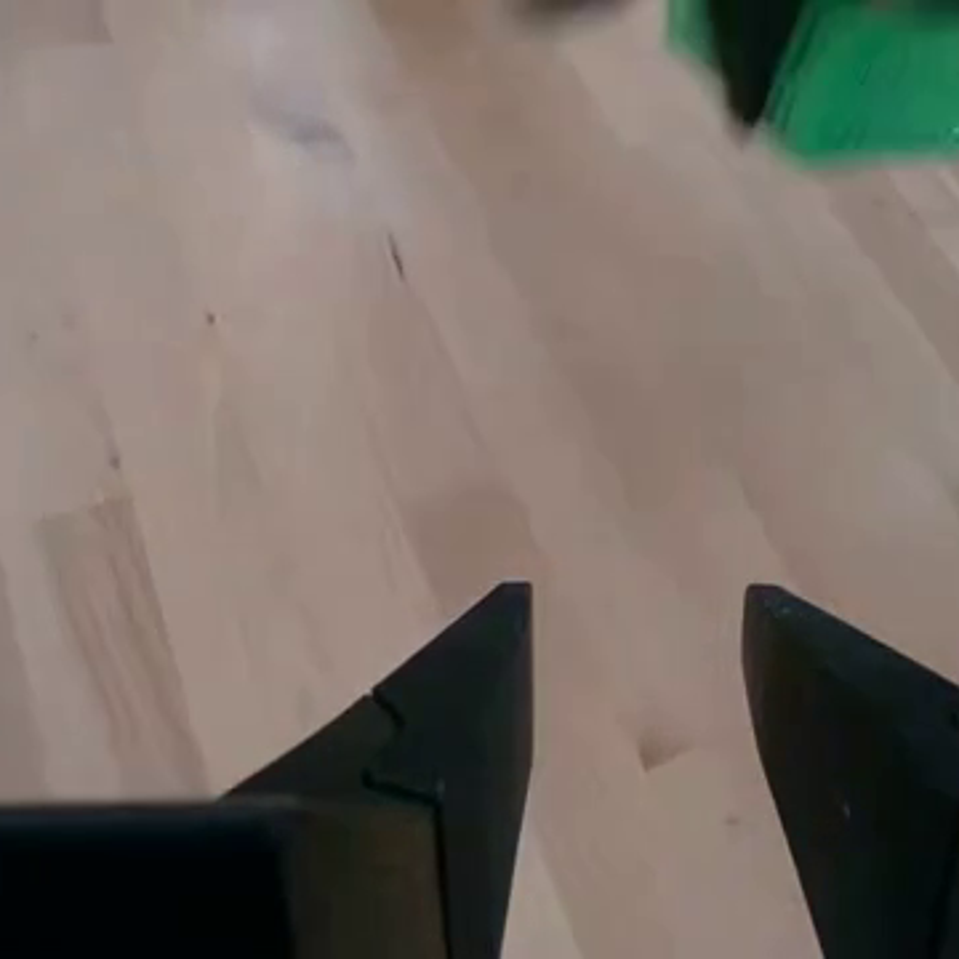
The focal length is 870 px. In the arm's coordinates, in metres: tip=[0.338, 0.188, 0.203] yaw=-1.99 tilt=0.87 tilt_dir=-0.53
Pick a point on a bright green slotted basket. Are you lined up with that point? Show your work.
Bright green slotted basket: pixel (912, 78)
Going straight down, the gripper lands at: (511, 827)
Error right in the image ~ 0.111 m
Error up in the image ~ 0.215 m
Image right, in the arm's axes = (cos(yaw), sin(yaw)) = (cos(-1.99), sin(-1.99)) = (-0.407, -0.913)
Image up, in the arm's axes = (-sin(yaw), cos(yaw)) = (0.913, -0.407)
Move = error right * image right + error up * image up = 0.111 * (-0.407, -0.913) + 0.215 * (0.913, -0.407) = (0.151, -0.189) m
New position = tip + move = (0.338, 0.188) + (0.151, -0.189) = (0.489, -0.001) m
Length of the move = sqrt(0.151**2 + (-0.189)**2) = 0.242 m
Lined up (within 0.02 m)? 0.242 >= 0.02, so no
